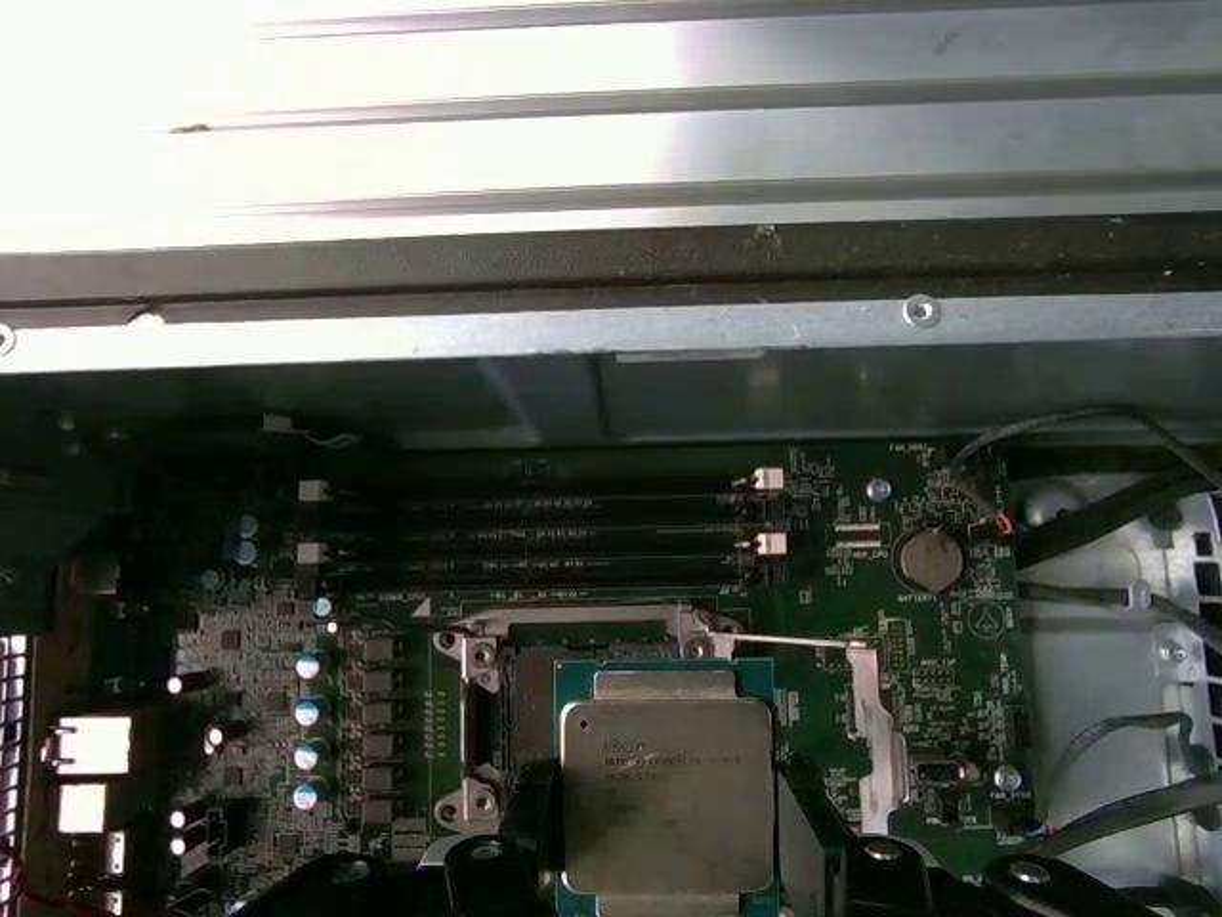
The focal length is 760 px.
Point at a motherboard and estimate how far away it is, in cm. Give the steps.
Position in the image: (379, 621)
Edges: (110, 689), (1020, 645)
Size in the image = √((1020 - 110)² + (689 - 645)²) = 911 px
True size ≈ 30.0 cm
Depth = focal length · true size / size in the image = 760 · 30.0 / 911 = 25.0 cm
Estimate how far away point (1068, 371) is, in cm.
17.1
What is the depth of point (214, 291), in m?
0.112
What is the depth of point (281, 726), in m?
0.252
